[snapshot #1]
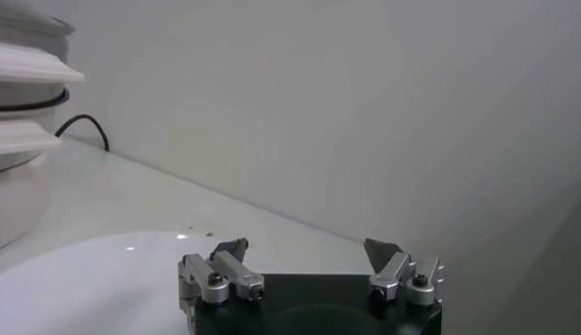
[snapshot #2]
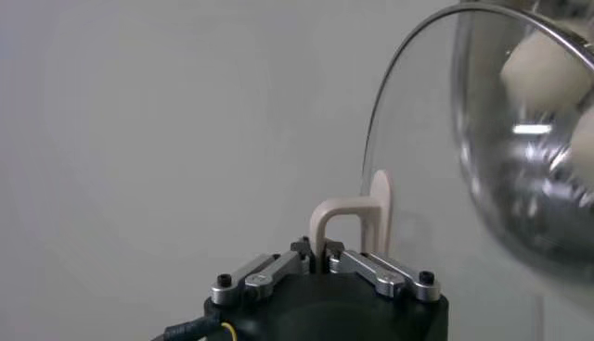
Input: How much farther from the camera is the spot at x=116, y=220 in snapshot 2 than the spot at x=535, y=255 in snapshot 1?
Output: 129 mm
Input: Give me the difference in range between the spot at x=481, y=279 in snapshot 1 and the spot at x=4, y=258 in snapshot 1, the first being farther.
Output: around 257 mm
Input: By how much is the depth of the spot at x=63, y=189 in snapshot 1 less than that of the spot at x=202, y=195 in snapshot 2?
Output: 185 mm
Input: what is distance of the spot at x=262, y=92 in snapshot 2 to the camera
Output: around 580 mm
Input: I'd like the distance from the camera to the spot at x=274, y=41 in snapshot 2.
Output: around 565 mm
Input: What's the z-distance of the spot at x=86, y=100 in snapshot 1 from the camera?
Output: around 596 mm
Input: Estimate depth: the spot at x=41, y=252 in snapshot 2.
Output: around 700 mm
